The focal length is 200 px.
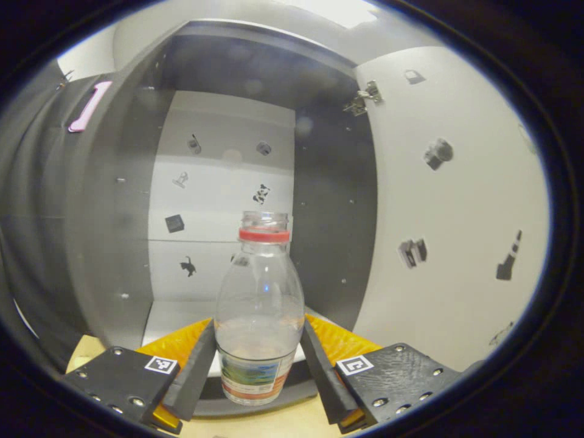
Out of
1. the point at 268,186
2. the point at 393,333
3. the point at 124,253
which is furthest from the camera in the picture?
the point at 268,186

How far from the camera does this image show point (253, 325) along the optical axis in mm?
95

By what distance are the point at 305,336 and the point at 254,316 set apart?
45 millimetres

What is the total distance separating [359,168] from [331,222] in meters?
0.134

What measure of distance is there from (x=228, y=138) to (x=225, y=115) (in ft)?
0.265

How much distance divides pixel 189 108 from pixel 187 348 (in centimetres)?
54.9

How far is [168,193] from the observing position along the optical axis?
36.4cm

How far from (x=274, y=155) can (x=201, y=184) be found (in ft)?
0.704

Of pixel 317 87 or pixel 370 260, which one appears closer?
pixel 370 260

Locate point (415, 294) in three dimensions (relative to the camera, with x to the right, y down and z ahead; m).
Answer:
(0.172, 0.111, 0.205)

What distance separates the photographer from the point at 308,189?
1.511ft

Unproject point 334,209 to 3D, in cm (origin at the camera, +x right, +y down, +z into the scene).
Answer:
(8.4, -2.1, 37.9)

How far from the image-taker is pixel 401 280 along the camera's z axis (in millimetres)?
230

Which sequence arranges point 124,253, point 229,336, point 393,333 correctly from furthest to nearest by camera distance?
point 393,333 → point 124,253 → point 229,336

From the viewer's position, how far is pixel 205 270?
1.324 feet

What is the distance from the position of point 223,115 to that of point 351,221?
0.429m

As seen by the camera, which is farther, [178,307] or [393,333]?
[178,307]

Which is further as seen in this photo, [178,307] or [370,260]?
[178,307]

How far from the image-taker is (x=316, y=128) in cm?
43.3

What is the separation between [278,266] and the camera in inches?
4.23

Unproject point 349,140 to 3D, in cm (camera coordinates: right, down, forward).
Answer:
(11.7, -16.9, 33.9)

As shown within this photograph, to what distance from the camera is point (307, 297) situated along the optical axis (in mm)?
427

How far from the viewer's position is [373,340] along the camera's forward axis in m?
0.237
